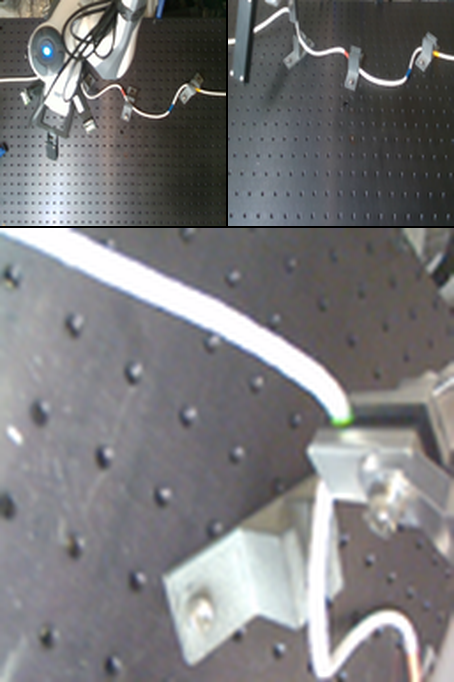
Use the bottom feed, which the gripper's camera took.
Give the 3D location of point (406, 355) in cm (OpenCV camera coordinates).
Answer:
(11.1, -4.6, 25.3)

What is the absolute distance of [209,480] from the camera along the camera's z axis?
0.169 metres

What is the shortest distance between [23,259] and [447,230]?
117.1cm

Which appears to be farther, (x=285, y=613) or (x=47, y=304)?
(x=285, y=613)

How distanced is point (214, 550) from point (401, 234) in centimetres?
20.1

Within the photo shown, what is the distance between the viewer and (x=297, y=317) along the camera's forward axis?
7.78 inches

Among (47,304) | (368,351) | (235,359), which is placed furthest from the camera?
(368,351)

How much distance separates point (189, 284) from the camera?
0.539 feet

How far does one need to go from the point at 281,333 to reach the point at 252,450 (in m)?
0.043

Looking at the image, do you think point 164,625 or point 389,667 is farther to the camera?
point 389,667

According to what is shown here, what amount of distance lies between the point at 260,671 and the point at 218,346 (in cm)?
10.5

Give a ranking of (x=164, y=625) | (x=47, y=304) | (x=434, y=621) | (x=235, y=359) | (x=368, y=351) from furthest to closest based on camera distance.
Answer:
(x=434, y=621)
(x=368, y=351)
(x=235, y=359)
(x=164, y=625)
(x=47, y=304)

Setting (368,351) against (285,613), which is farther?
(368,351)

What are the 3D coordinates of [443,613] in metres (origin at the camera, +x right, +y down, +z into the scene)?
(0.153, 0.085, 0.278)

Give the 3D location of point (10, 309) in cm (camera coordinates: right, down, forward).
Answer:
(-6.9, -3.5, 12.6)

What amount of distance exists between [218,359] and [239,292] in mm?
25

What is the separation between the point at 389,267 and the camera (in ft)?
0.802

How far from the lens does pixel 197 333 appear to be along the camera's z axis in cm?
16.6

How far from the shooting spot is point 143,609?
15.1cm

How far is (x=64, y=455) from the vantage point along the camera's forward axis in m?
0.136

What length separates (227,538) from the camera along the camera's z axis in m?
0.169

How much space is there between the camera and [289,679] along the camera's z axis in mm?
192

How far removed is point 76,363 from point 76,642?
70 mm
